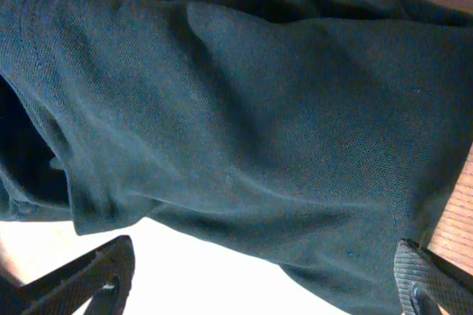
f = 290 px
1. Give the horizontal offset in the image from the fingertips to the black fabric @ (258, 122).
With respect to the gripper tips, the lateral displacement of the black fabric is 3 millimeters to the left.
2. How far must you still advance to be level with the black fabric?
In the pointing direction, the distance still to close between the jaws and the black fabric is 50 millimeters.
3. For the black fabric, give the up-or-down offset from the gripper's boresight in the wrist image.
To bring the jaws onto the black fabric vertically in the wrist view, the gripper should travel 32 millimeters up.
